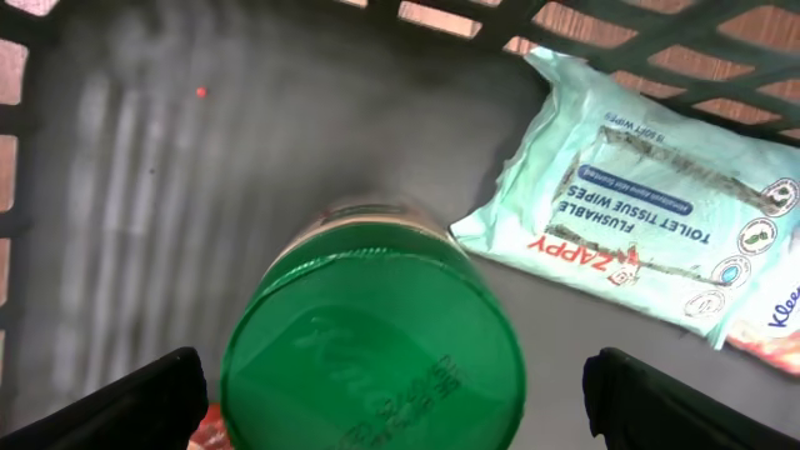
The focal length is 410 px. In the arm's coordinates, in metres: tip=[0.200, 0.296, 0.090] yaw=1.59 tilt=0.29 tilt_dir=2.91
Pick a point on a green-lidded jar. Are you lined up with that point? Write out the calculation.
Green-lidded jar: at (373, 335)
Where the gripper would land: (397, 369)
Offset right in the image: about -0.006 m
Offset up in the image: about 0.019 m
Image right, in the arm's axes = (cos(yaw), sin(yaw)) = (cos(1.59), sin(1.59)) = (-0.019, 1.000)
Image up, in the arm's axes = (-sin(yaw), cos(yaw)) = (-1.000, -0.019)
Move = offset right * image right + offset up * image up = -0.006 * (-0.019, 1.000) + 0.019 * (-1.000, -0.019) = (-0.019, -0.006) m
Goal = tip + move = (0.200, 0.296) + (-0.019, -0.006) = (0.181, 0.290) m
Length of the move = sqrt((-0.019)^2 + (-0.006)^2) = 0.01992 m
Lined up (within 0.02 m)? 0.01992 < 0.02, so yes
